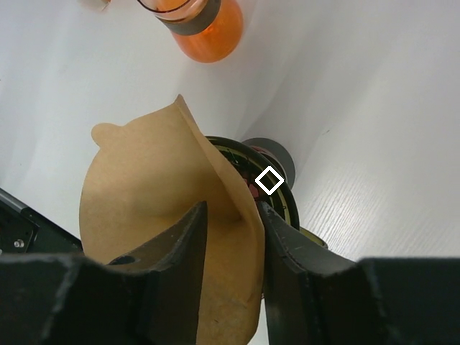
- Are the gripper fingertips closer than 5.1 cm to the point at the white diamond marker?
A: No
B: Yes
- B
